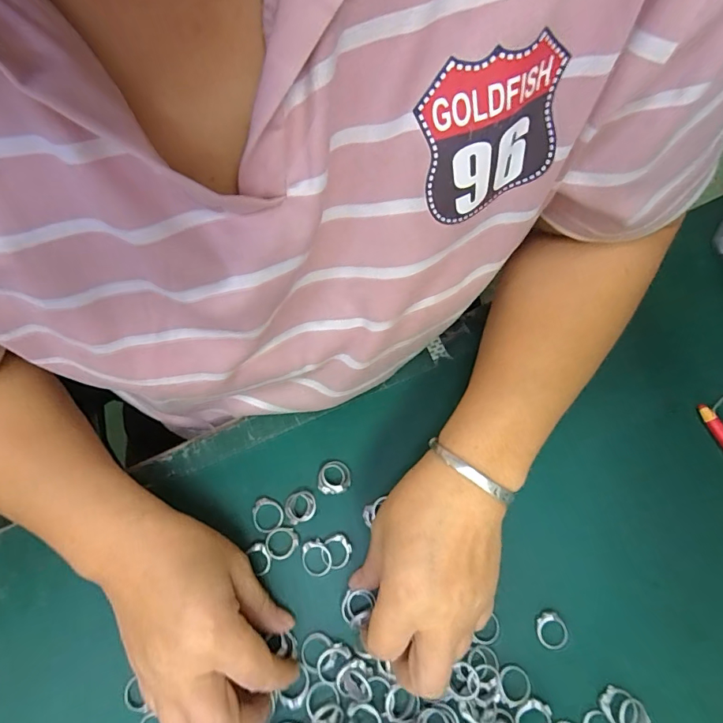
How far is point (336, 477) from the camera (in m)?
0.312
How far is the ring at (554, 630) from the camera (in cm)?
28.0
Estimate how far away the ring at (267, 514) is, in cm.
30.9
